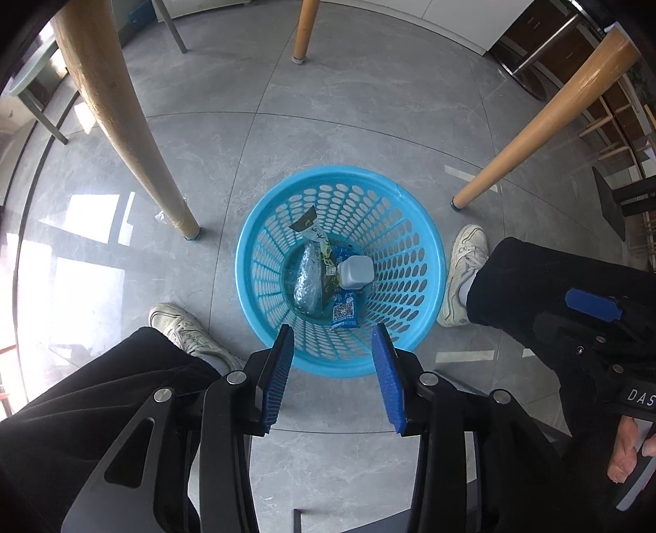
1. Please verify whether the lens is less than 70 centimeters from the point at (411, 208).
yep
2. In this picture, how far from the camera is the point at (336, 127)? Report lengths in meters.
Somewhere near 0.591 meters.
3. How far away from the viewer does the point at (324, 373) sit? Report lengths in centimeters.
I'd say 28.1 centimeters.
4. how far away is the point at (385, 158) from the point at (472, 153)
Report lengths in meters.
Roughly 0.331 meters.
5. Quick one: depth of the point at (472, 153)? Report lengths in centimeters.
65.8 centimeters from the camera.
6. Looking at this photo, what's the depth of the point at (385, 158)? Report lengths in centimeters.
Maybe 60.2 centimeters.
